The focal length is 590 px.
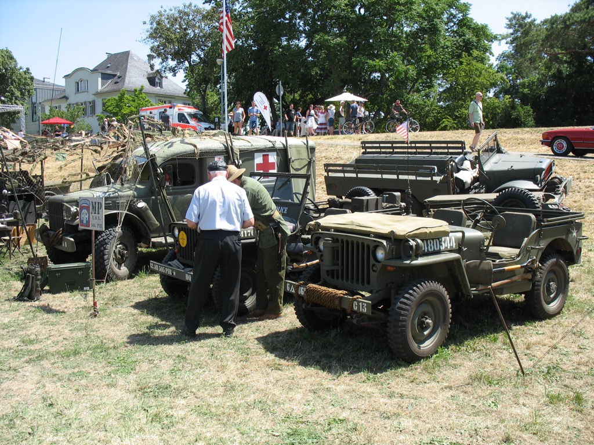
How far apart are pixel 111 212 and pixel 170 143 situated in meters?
1.51

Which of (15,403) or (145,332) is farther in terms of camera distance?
(145,332)

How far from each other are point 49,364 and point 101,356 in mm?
437

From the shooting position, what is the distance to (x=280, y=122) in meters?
26.6

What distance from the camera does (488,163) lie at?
39.1 ft

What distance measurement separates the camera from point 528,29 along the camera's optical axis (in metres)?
50.1

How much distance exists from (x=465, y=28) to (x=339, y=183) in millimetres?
29200

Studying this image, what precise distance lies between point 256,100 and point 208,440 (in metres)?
12.6

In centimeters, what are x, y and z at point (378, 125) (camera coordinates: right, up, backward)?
(494, 589, -3594)

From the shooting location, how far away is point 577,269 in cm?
852

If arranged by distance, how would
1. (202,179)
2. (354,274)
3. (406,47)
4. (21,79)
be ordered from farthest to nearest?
(21,79), (406,47), (202,179), (354,274)

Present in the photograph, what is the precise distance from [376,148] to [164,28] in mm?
30182

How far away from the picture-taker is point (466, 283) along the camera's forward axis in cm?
550

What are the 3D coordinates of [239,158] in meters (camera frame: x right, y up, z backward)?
(-0.95, 1.07, -9.86)

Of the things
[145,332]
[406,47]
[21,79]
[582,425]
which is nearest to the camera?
[582,425]

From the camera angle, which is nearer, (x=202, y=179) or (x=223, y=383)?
(x=223, y=383)

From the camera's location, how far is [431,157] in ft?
38.6

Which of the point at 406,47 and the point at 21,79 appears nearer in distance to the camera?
the point at 406,47

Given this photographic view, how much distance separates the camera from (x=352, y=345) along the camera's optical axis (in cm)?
567

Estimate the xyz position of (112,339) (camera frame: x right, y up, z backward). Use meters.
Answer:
(-1.85, -1.18, -5.95)

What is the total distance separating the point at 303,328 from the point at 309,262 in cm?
83

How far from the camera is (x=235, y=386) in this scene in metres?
4.73

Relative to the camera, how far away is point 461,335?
19.5 feet
